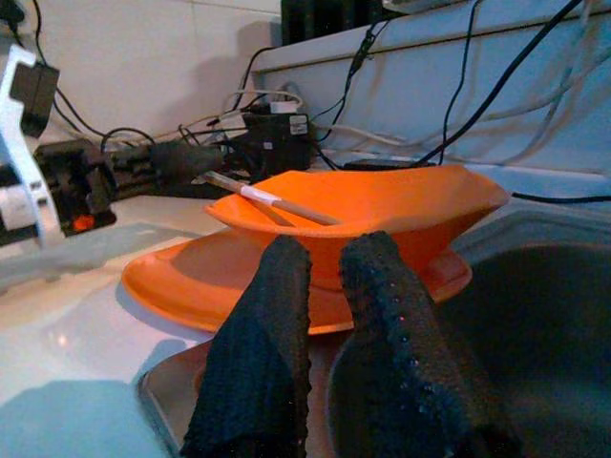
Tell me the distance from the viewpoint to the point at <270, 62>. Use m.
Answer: 0.815
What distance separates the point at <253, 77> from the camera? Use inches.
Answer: 34.3
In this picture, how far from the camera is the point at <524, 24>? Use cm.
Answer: 41.1
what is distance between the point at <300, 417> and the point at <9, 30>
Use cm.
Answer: 77.6
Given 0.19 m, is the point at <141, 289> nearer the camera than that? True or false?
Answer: false
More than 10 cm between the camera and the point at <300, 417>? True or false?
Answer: false
